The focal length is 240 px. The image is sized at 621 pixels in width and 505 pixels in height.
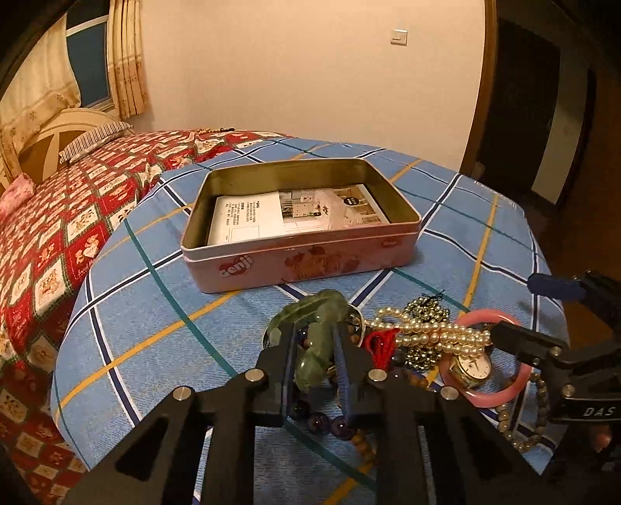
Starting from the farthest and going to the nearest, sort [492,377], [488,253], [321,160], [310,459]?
[321,160] → [488,253] → [492,377] → [310,459]

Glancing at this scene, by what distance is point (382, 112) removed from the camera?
104.7 cm

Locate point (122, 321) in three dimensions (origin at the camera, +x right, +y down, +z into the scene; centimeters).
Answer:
(-15.8, 4.5, 14.8)

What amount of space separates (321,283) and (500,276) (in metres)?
0.189

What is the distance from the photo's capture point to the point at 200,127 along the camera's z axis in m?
1.795

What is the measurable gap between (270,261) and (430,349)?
0.129 meters

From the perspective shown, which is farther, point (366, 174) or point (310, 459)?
point (366, 174)

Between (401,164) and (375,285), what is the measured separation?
0.269 meters

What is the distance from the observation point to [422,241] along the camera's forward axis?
23.3 centimetres

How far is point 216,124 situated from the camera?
168.9 centimetres

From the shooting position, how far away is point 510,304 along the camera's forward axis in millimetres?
166

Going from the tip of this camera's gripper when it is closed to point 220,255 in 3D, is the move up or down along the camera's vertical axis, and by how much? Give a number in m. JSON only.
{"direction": "up", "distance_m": 0.044}

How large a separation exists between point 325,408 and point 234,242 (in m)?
0.122

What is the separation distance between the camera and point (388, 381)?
73 mm

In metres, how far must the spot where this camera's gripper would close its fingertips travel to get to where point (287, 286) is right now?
0.068

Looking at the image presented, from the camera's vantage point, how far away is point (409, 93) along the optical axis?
2.949 ft

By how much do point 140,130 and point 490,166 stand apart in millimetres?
3035

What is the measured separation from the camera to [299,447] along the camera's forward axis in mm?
104

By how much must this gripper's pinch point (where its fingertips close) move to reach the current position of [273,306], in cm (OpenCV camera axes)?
(-3.0, -0.6, 4.8)

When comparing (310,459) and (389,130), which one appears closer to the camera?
(310,459)

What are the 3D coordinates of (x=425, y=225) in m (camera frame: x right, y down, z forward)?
(0.131, -0.050, 0.253)

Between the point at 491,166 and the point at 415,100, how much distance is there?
1023 mm

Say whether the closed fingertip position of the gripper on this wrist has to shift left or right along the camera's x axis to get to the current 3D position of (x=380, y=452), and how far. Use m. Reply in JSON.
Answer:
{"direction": "right", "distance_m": 0.019}

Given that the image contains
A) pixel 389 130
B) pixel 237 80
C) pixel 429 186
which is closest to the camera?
pixel 429 186

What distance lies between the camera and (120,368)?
0.120 m

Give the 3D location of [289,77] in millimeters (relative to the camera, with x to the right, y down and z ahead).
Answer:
(-147, -1188, 1138)

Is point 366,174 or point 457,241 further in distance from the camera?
point 366,174
